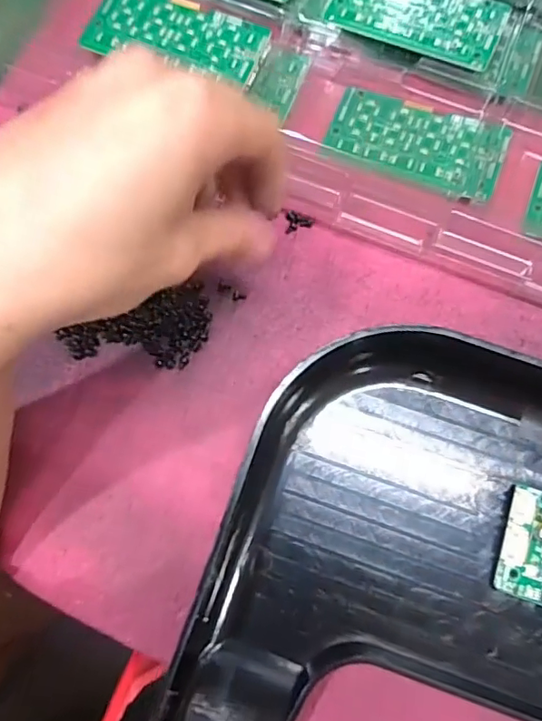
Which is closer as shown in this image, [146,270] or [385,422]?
[146,270]

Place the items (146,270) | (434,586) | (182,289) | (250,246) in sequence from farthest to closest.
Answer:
(182,289)
(434,586)
(250,246)
(146,270)

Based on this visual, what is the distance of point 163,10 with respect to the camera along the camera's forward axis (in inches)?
11.54

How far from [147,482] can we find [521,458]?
6.95 inches

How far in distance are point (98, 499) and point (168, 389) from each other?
0.196 ft

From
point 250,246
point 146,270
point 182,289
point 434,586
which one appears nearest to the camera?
point 146,270

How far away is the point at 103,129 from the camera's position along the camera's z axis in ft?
0.482

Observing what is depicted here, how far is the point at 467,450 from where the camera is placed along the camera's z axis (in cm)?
25.8

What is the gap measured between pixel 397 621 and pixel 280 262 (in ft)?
0.590

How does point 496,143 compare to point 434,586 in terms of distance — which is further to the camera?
point 496,143

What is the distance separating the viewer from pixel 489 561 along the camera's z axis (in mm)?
246

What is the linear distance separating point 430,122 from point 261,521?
228 millimetres

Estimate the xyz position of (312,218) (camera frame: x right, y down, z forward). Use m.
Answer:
(0.022, -0.076, 0.287)

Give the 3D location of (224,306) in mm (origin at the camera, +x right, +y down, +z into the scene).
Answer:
(-23, -27, 279)

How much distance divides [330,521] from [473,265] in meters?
0.149

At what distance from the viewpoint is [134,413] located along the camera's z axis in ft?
0.879

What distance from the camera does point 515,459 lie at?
256 mm

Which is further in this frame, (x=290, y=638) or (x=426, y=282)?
(x=426, y=282)

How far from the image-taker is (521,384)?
25.8 cm

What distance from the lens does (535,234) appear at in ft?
0.928

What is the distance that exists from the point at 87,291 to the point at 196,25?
0.210m

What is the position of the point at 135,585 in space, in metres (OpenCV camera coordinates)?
(-0.060, 0.100, 0.248)

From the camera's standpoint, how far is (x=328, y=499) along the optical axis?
0.833 feet
